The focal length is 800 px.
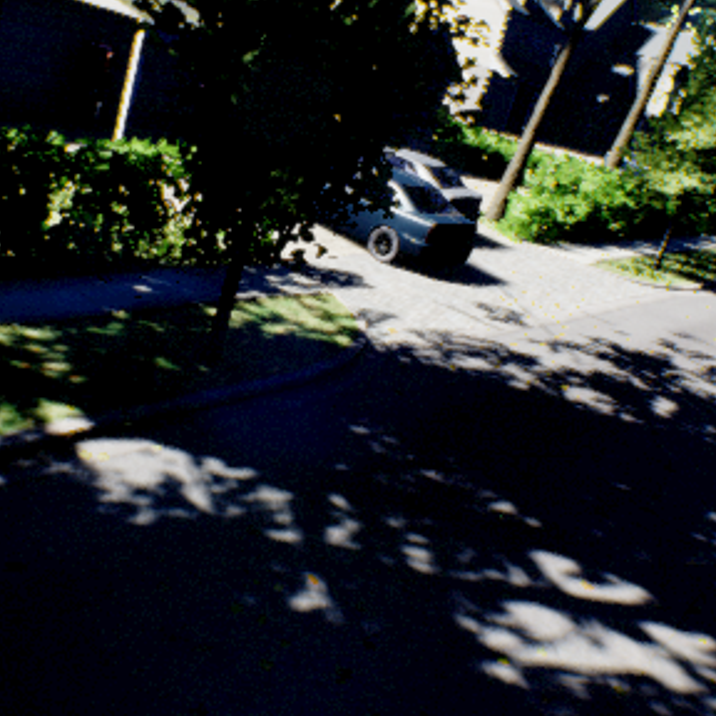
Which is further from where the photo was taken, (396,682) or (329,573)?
(329,573)

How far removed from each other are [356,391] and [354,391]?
0.04 meters

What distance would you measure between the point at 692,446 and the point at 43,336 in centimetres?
857

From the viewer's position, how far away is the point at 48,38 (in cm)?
1861

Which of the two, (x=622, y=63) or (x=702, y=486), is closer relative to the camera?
(x=702, y=486)

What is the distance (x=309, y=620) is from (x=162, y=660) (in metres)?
1.18

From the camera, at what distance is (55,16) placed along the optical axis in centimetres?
1846

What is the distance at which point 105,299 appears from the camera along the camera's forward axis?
992 centimetres

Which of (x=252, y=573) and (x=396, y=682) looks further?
(x=252, y=573)

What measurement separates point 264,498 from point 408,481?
172cm

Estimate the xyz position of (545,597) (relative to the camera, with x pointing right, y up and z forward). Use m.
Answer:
(1.53, -1.94, 7.35)

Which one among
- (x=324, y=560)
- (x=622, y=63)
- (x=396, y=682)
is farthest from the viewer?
(x=622, y=63)

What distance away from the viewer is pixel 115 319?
945cm

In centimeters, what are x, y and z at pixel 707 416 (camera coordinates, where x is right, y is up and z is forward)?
(518, -76, 1295)

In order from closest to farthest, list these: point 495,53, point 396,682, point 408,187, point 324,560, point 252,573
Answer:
1. point 396,682
2. point 252,573
3. point 324,560
4. point 408,187
5. point 495,53

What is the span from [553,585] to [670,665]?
100cm

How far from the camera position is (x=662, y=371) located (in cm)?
1446

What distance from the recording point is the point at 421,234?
597 inches

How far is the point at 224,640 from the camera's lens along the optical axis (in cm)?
569

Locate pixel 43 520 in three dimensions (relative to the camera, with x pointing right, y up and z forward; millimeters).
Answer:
(-2409, -1210, 6122)

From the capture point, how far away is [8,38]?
702 inches

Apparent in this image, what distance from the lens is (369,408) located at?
31.7 ft

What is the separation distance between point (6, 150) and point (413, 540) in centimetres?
644
